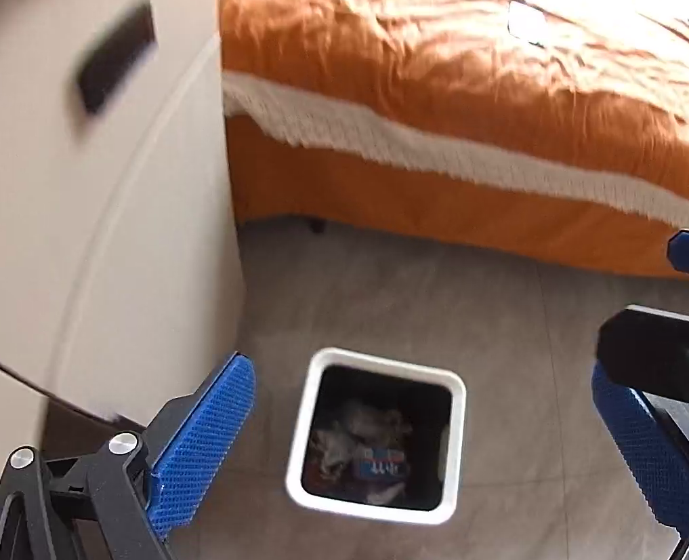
Answer this for the image: point [162, 333] closer to the camera than point [141, 247]?
(1) Yes
(2) No
2

Answer this for the image: point [374, 215] closer to the camera than point [450, 471]?
(1) Yes
(2) No
2

Answer this for the image: point [183, 129] closer to the camera than point [316, 76]?
(1) Yes
(2) No
1

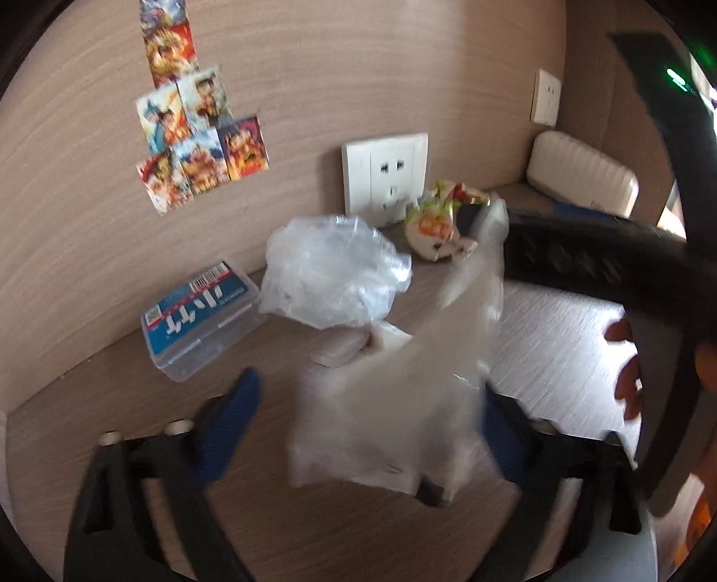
Answer this for the image: point [186, 233] closer to the camera than point [334, 201]?
(1) Yes
(2) No
1

Answer this for the image: point [407, 265] closer to the camera than point [471, 180]?
(1) No
(2) Yes
2

Answer this for the image: point [386, 312] closer to the camera than point [404, 496]?
(1) No
(2) Yes
1

